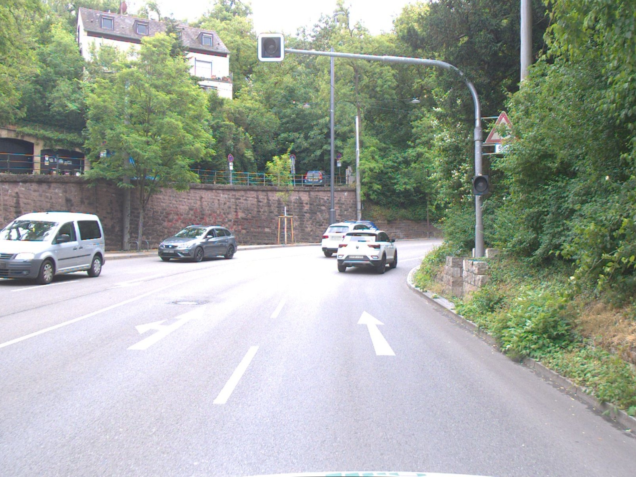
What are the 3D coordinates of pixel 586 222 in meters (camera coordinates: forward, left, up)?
(8.05, -3.42, 0.19)

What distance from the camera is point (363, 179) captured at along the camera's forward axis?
52.3 meters

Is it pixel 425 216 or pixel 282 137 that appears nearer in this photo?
pixel 425 216

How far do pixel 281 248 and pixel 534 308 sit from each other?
30352mm

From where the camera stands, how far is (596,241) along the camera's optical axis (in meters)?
7.67

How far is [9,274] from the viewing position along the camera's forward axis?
16.3 meters

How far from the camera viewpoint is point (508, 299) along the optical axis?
935cm

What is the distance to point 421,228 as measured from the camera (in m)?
54.0

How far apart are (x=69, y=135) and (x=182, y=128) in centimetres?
1927

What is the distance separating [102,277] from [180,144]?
1681 centimetres

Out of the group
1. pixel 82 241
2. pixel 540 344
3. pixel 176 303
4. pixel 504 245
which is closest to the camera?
pixel 540 344

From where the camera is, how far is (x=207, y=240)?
90.9 feet

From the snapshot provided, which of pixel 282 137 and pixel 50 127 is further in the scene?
pixel 282 137

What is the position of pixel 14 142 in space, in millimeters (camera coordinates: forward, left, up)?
(42752, 19839, 5956)

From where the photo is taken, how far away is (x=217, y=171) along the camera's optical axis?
52.5 metres

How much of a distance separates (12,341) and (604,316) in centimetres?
782

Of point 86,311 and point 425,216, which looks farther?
point 425,216

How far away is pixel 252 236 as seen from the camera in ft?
142

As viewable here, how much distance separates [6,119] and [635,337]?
36071mm

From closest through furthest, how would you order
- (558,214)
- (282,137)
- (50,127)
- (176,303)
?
(558,214) → (176,303) → (50,127) → (282,137)

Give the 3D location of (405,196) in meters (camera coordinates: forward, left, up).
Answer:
(54.91, -7.50, 3.41)

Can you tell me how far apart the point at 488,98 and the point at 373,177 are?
36.6 metres

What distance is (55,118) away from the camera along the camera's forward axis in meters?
46.4
